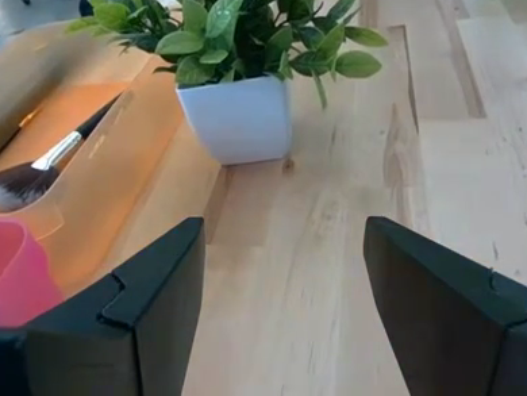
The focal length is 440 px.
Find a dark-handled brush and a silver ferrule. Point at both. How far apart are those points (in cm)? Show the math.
Dark-handled brush: at (16, 185), depth ≈ 31.2 cm
Silver ferrule: at (64, 146), depth ≈ 35.2 cm
Offset across the image ≈ 3.4 cm
Depth offset = 35.2 − 31.2 = 4.0 cm
Straight-line distance = √(offset across the image² + depth offset²) = √(3.4² + 4.0²) = 5.2 cm
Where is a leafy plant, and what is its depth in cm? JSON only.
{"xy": [253, 31], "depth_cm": 25.1}
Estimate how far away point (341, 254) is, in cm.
22.8
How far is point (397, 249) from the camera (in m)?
0.087
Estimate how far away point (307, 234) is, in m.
0.243
